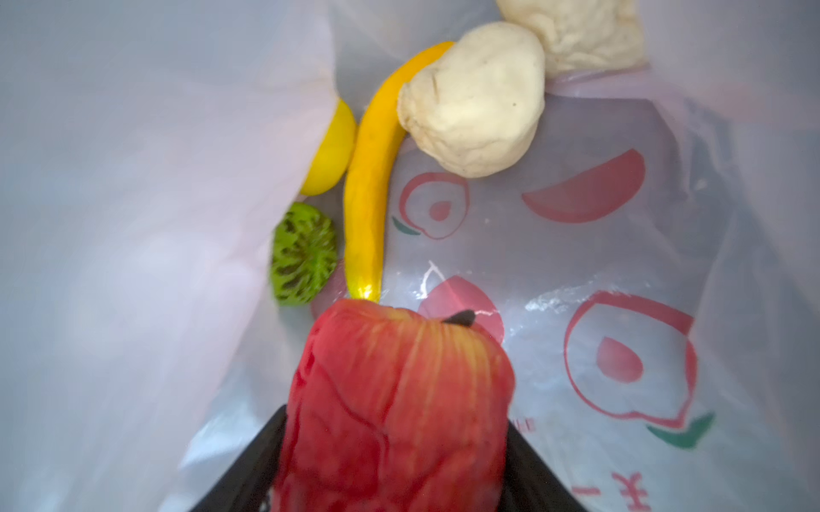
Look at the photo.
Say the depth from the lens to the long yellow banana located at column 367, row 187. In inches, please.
Close to 7.7 in.
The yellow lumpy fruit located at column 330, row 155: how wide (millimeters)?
Maybe 21 mm.
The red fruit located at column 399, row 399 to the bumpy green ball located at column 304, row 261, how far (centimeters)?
Around 14.0 cm, point to point.
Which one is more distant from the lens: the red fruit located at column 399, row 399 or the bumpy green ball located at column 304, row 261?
The bumpy green ball is deeper.
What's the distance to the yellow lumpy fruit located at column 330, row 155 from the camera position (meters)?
Roughly 0.189 m from the viewpoint.
